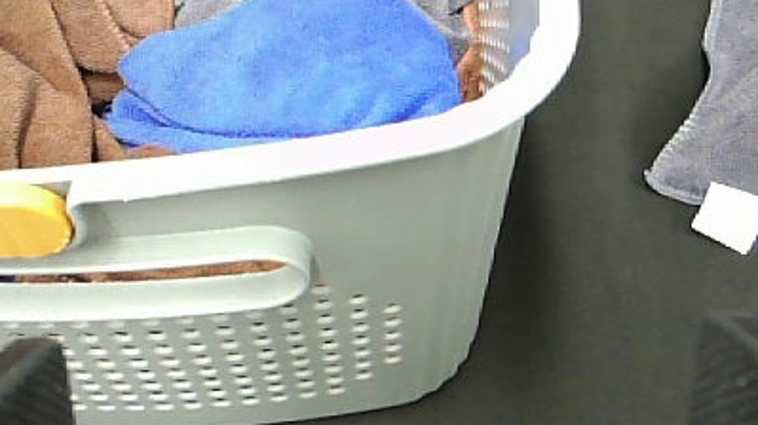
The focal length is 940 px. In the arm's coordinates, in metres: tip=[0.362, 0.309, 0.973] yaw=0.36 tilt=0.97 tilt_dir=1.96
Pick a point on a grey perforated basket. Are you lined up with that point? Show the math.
Grey perforated basket: at (337, 302)
Where the gripper would land if it went straight down: below the picture
Error right in the picture ≈ -0.012 m
Error up in the picture ≈ 0.076 m
Picture right, in the arm's axes = (cos(yaw), sin(yaw)) = (cos(0.36), sin(0.36)) = (0.936, 0.352)
Picture up, in the arm's axes = (-sin(yaw), cos(yaw)) = (-0.352, 0.936)
Move = error right * picture right + error up * picture up = -0.012 * (0.936, 0.352) + 0.076 * (-0.352, 0.936) = (-0.038, 0.067) m
Goal = tip + move = (0.362, 0.309) + (-0.038, 0.067) = (0.324, 0.376) m
Distance to move = sqrt((-0.038)^2 + 0.067^2) = 0.077 m
Lined up (within 0.02 m)? 0.077 >= 0.02, so no
